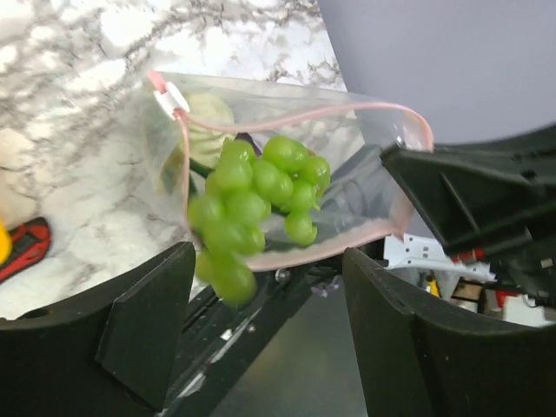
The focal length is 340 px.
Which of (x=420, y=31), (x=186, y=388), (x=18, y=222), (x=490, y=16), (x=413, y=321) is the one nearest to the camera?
(x=413, y=321)

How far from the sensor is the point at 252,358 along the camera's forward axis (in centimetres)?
52.6

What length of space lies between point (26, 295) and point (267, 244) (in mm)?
283

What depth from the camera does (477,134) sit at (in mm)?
626

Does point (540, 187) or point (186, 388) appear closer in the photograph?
point (540, 187)

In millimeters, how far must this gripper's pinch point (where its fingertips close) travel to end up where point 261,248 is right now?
29

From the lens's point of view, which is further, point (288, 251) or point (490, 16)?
point (490, 16)

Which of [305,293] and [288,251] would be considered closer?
[288,251]

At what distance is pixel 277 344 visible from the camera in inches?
22.12

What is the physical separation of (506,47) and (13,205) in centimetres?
69.7

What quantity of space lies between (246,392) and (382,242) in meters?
0.308

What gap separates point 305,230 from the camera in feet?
0.686

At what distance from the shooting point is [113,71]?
0.391 m

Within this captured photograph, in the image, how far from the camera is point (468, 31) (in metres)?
0.549

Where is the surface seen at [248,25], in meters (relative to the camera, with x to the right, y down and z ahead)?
(-0.050, -0.291, 0.525)

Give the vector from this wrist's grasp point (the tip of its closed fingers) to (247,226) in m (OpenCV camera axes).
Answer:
(-0.011, -0.012, 0.025)

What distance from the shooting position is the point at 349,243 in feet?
0.747

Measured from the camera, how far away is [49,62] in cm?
34.8

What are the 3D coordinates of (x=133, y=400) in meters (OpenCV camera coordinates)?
(-0.037, 0.047, 0.084)

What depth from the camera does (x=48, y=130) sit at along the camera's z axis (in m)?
0.347

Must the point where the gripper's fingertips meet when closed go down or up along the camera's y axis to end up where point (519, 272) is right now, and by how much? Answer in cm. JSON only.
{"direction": "down", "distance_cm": 2.7}

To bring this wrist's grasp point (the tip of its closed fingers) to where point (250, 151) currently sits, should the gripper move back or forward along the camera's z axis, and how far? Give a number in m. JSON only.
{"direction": "forward", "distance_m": 0.037}

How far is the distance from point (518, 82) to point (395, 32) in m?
0.222

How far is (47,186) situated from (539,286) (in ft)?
1.514

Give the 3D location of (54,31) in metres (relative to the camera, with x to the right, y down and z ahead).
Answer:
(-0.236, -0.189, 0.351)

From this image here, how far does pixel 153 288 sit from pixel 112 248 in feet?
1.094

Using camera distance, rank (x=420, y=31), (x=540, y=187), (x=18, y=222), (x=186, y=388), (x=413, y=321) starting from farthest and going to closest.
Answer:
(x=420, y=31) → (x=186, y=388) → (x=18, y=222) → (x=540, y=187) → (x=413, y=321)
